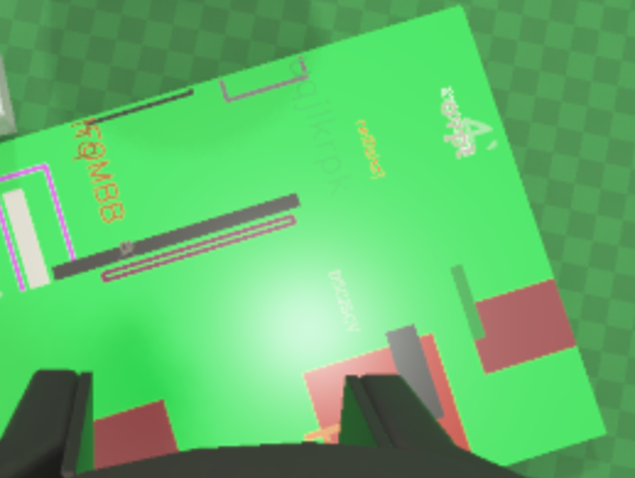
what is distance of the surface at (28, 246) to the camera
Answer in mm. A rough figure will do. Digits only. 229
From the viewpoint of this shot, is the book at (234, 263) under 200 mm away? No.
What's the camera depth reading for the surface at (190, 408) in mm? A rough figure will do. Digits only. 237
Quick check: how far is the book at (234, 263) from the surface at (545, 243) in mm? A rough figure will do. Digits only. 104
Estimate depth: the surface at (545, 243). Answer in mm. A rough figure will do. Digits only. 277
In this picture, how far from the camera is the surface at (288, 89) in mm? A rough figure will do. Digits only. 252
